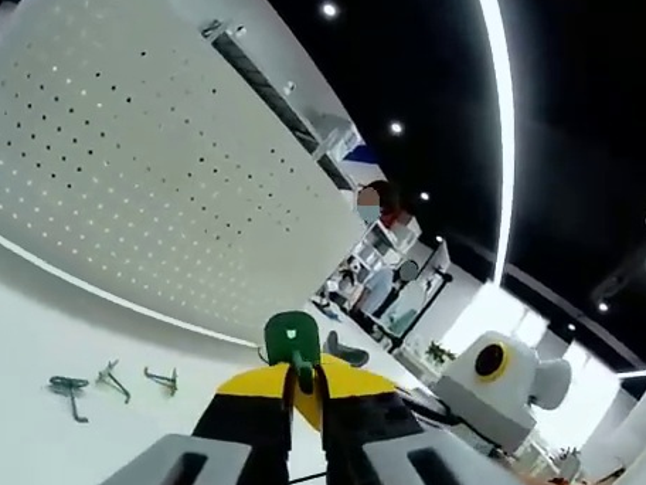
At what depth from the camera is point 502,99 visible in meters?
1.650

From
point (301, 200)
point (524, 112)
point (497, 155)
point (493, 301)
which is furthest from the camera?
point (493, 301)

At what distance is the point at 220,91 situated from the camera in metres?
0.331

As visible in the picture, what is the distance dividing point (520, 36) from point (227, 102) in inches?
95.54

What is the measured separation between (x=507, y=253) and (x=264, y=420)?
487.0 centimetres

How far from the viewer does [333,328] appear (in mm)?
1454

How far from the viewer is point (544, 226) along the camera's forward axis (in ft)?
10.521

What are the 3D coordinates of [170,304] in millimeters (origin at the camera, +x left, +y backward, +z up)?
(250, -445, -106)

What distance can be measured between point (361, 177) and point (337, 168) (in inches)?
54.42

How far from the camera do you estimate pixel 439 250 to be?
82.55 inches

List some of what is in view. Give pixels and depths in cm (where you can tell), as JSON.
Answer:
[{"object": "black ceiling", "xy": [575, 4]}, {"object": "long ceiling light strip", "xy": [497, 61], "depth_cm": 138.0}, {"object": "perforated mounting plate", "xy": [122, 169], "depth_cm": 30.1}, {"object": "green hook", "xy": [292, 338], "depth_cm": 13.0}]

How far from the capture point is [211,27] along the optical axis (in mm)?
1973

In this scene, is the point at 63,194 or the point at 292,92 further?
the point at 292,92

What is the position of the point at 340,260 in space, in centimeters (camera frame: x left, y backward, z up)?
(-4.0, -67.0, -4.0)

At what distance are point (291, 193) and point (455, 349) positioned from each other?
5.633 metres

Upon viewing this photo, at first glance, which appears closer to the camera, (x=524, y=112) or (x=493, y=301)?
(x=524, y=112)

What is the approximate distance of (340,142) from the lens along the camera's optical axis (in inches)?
120.74

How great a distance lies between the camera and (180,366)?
38.3 centimetres
